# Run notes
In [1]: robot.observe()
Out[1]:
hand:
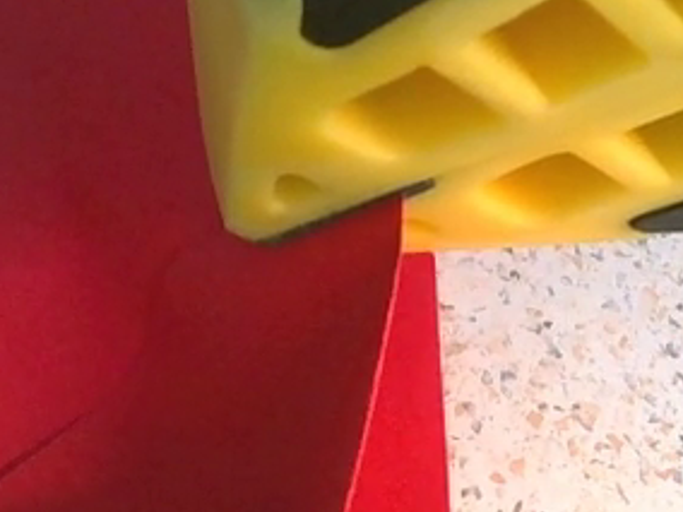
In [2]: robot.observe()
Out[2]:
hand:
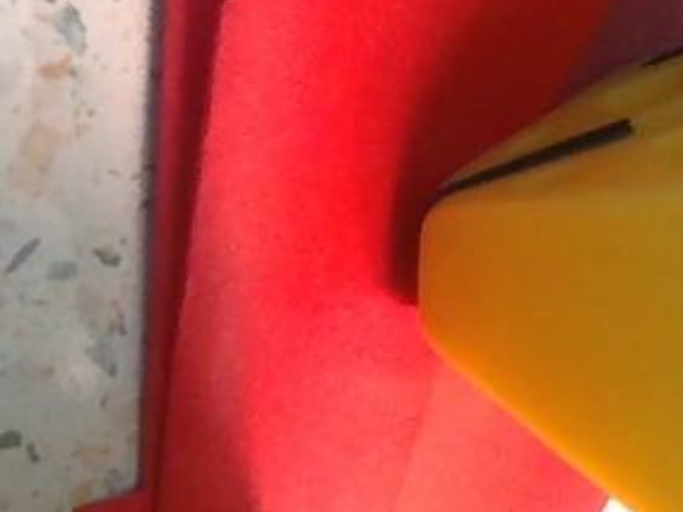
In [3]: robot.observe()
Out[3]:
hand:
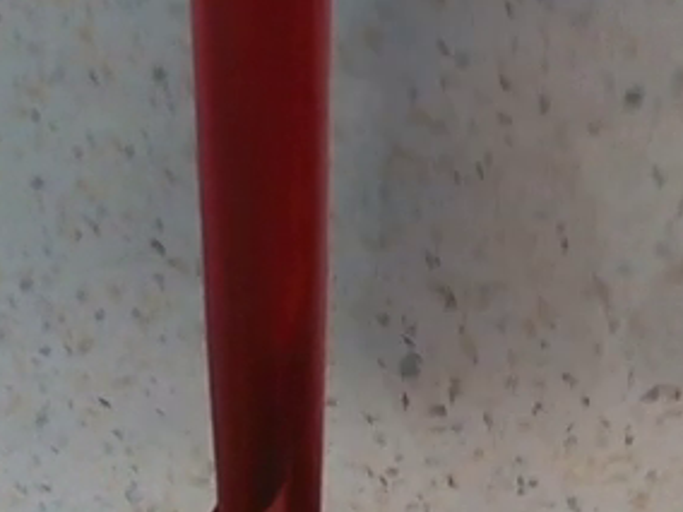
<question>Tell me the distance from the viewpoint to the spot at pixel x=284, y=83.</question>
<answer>Estimated at 6.4 cm.</answer>
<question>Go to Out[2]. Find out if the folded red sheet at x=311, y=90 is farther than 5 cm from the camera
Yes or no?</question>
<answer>Yes.</answer>
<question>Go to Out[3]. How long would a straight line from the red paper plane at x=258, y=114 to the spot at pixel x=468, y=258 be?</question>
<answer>About 11.8 cm, straight-line.</answer>
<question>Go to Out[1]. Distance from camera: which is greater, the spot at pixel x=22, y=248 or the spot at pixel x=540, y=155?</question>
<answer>The spot at pixel x=22, y=248, I'd say.</answer>
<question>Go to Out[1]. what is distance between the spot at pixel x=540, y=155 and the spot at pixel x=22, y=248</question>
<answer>About 8.5 cm apart.</answer>
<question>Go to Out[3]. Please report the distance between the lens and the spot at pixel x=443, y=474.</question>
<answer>Its depth is about 17.6 cm.</answer>
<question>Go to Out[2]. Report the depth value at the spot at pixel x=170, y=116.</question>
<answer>7.5 cm or so.</answer>
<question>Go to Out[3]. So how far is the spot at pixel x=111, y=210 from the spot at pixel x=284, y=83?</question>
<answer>Best guess: 14.9 cm.</answer>
